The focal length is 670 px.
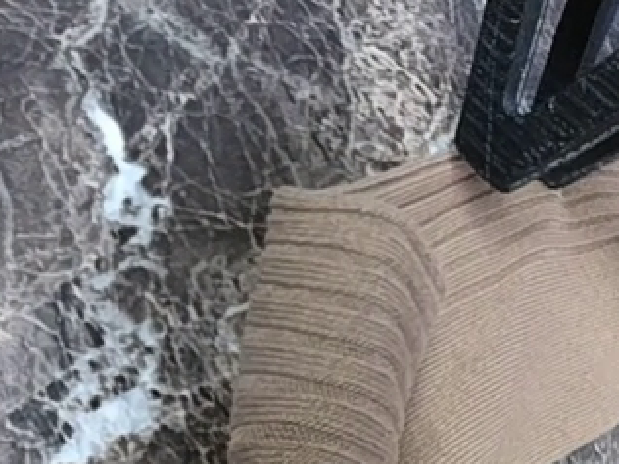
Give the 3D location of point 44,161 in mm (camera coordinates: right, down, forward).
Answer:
(-49, -13, 116)

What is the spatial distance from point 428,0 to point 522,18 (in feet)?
0.213

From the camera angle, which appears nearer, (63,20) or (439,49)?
(63,20)

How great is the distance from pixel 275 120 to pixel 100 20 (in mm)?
44

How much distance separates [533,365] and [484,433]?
2.1 centimetres

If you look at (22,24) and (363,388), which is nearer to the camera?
(363,388)

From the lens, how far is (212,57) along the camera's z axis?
0.141 meters

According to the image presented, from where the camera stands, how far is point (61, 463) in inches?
3.84

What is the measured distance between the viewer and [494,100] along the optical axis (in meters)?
0.127

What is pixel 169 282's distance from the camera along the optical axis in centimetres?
11.7

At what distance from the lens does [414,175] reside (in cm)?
14.5

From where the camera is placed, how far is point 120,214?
11.9 cm

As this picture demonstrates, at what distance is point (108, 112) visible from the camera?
0.126m

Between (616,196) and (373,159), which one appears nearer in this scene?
(373,159)

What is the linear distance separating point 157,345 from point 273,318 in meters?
0.022

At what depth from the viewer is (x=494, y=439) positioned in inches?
4.92

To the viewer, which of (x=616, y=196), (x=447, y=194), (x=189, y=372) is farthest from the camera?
(x=616, y=196)

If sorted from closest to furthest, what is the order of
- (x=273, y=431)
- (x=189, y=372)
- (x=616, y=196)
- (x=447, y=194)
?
(x=273, y=431), (x=189, y=372), (x=447, y=194), (x=616, y=196)

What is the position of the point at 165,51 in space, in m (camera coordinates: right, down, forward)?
(-0.031, -0.038, 0.137)

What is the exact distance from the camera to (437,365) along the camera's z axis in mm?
127

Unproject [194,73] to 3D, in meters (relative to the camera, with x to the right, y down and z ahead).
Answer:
(-0.024, -0.033, 0.137)

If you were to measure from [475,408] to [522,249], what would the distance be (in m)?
0.041
